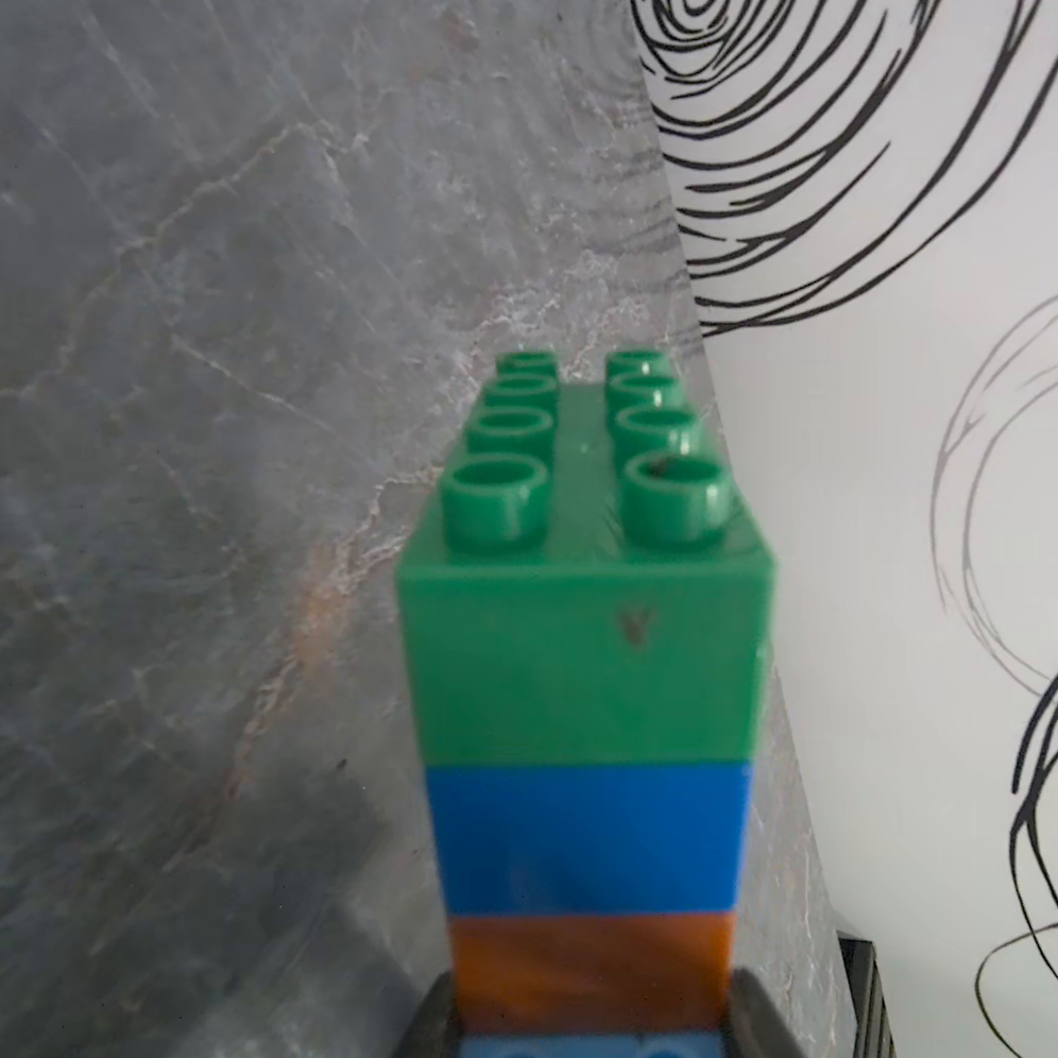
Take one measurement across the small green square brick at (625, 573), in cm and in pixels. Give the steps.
Actual span ≈ 3.1 cm
Opposite edges: (396, 578), (773, 571)
Span in the image = √((773 − 396)² + (578 − 571)²) = 377 px
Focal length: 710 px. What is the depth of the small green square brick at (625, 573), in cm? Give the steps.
Distance from the camera = focal length × actual span / span in the image = 710 × 3.1 / 377 = 5.8 cm
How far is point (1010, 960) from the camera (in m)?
0.428
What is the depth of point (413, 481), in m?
0.145
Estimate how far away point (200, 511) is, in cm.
10.4
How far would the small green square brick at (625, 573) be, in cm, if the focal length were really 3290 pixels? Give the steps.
Distance from the camera = focal length × actual span / span in the image = 3290 × 3.1 / 377 = 27.1 cm
